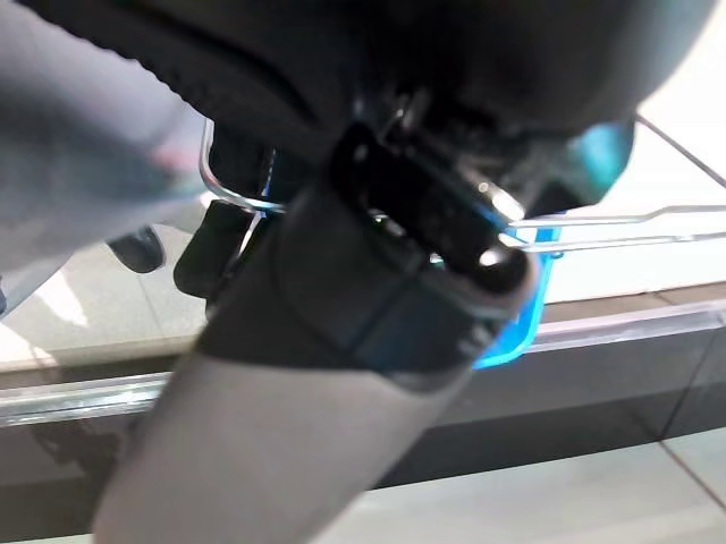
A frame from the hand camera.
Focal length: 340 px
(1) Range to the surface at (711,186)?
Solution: Somewhere near 52.8 centimetres.
